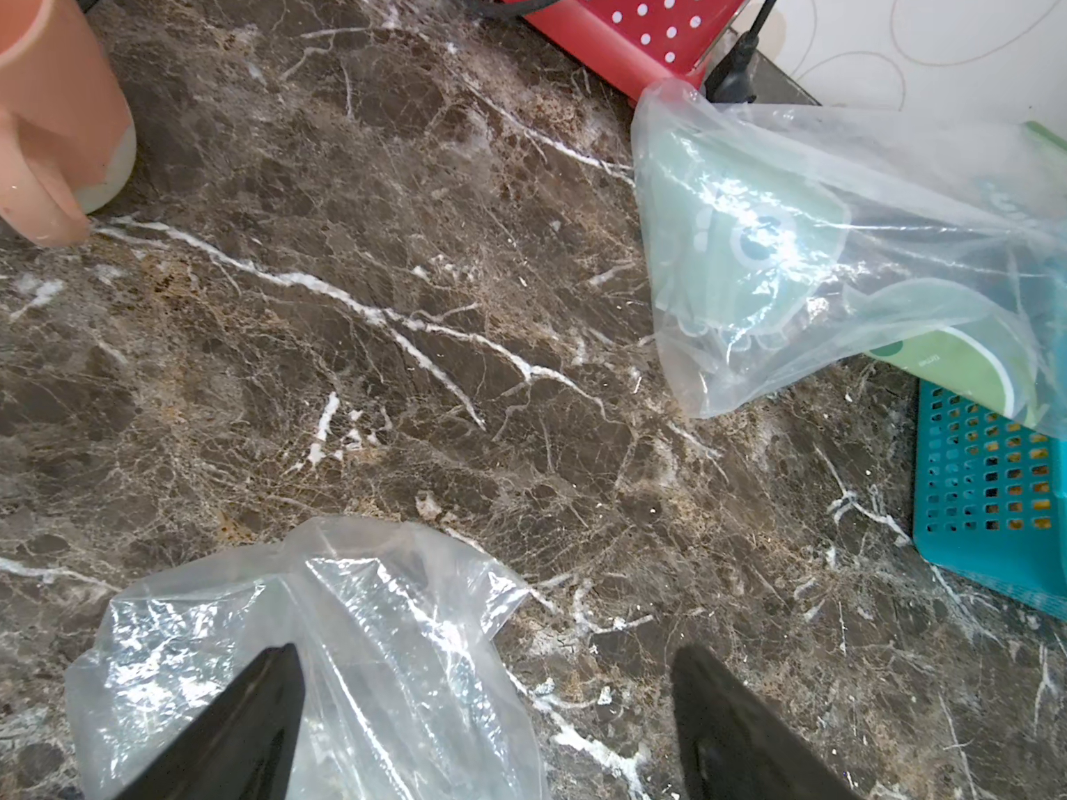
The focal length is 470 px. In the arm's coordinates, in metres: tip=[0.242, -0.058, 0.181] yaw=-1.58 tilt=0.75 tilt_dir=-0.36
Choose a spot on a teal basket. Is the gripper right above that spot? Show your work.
Teal basket: at (1000, 526)
Where the gripper would land: (386, 578)
Offset right in the picture ~ 0.390 m
Offset up in the picture ~ 0.026 m
Picture right, in the arm's axes = (cos(yaw), sin(yaw)) = (cos(-1.58), sin(-1.58)) = (-0.009, -1.000)
Picture up, in the arm's axes = (-sin(yaw), cos(yaw)) = (1.000, -0.009)
Move = offset right * picture right + offset up * picture up = 0.390 * (-0.009, -1.000) + 0.026 * (1.000, -0.009) = (0.022, -0.390) m
New position = tip + move = (0.242, -0.058) + (0.022, -0.390) = (0.264, -0.448) m
Distance to move = sqrt(0.022**2 + (-0.390)**2) = 0.391 m
Lined up (within 0.02 m)? 0.391 >= 0.02, so no
